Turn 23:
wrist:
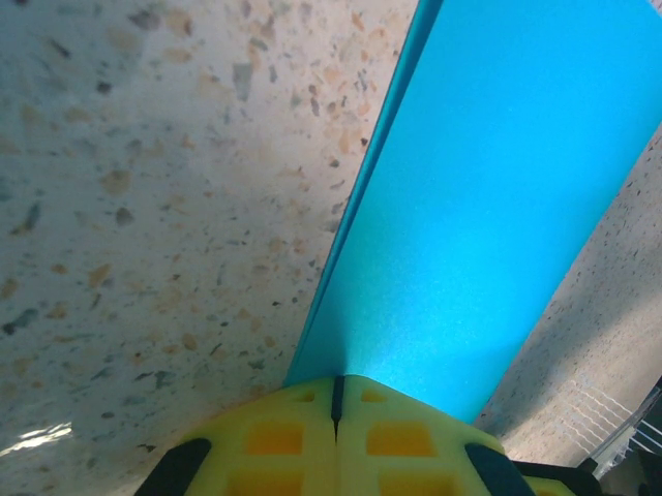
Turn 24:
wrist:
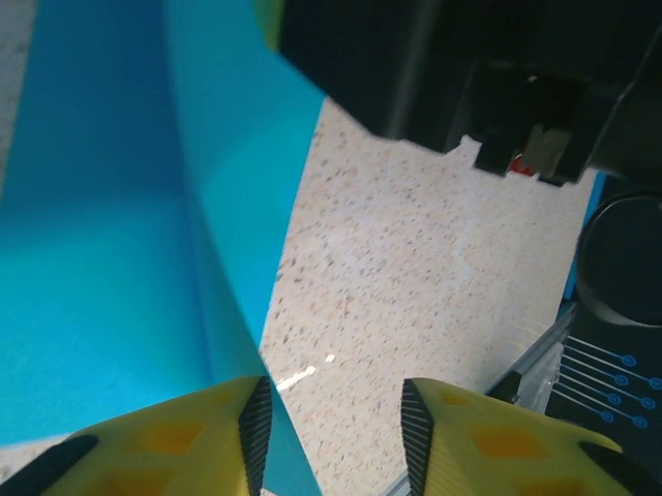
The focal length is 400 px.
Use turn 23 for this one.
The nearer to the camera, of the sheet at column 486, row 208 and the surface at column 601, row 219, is the sheet at column 486, row 208.
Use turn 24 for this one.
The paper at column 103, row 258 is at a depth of 0.125 m.
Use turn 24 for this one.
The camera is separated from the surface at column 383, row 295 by 0.241 m.
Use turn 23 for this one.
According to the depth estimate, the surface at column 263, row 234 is 0.063 m from the camera.
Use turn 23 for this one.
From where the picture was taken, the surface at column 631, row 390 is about 0.401 m away.
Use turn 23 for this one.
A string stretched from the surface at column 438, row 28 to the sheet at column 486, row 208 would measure 0.045 m.
